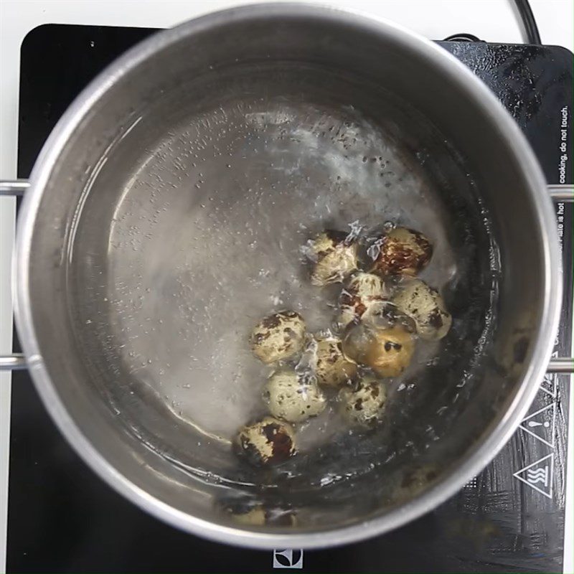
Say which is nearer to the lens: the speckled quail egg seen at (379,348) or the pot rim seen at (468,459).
The pot rim

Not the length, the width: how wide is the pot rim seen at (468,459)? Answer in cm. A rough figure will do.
21 cm

